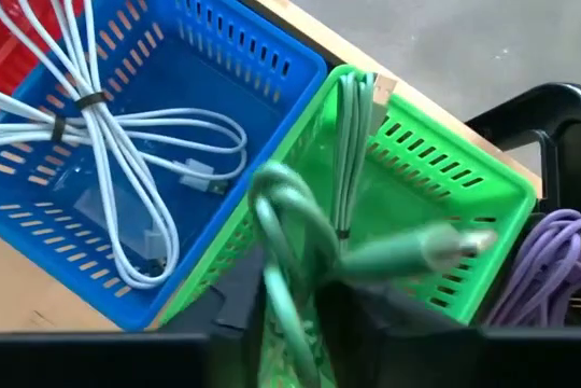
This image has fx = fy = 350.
fingertip-to-blue basket at (230, 54) lateral offset: 0.03m left.
side shift to align with the green basket at (447, 162): 0.09m right.
forward end effector travel left to the green basket at (447, 162): 0.08m.
the blue basket at (230, 54) axial distance ahead of gripper: 0.12m.
